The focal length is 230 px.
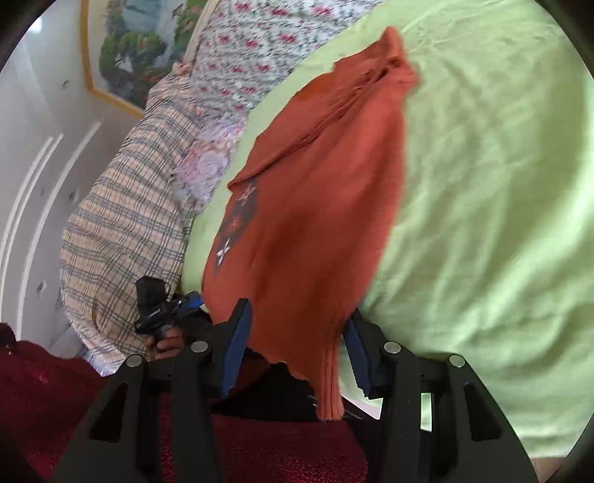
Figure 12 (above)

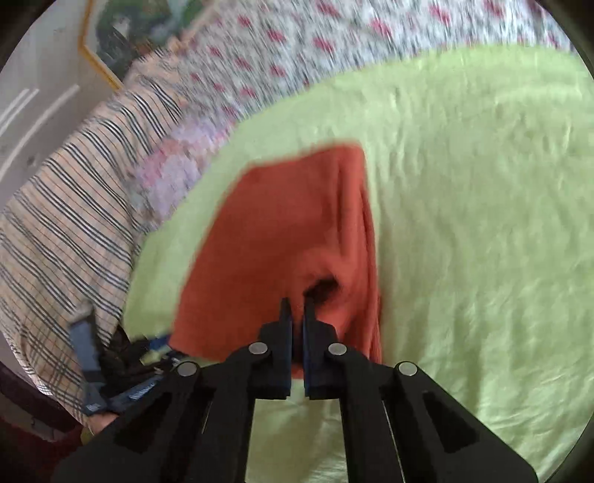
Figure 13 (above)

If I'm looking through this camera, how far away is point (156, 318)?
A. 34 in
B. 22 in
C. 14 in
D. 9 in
C. 14 in
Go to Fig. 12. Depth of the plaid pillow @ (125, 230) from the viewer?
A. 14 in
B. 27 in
B. 27 in
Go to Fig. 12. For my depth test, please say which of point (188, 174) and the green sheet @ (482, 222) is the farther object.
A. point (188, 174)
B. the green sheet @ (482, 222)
A. point (188, 174)
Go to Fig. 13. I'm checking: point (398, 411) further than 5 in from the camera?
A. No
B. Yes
A. No
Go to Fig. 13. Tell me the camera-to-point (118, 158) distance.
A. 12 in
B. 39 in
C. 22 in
C. 22 in
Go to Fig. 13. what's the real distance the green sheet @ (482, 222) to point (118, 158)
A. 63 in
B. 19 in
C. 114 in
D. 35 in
D. 35 in
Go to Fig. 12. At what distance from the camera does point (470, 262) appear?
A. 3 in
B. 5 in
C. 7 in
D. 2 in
A. 3 in
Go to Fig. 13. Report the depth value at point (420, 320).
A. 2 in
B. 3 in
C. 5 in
C. 5 in
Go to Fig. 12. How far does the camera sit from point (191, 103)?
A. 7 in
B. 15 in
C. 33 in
C. 33 in
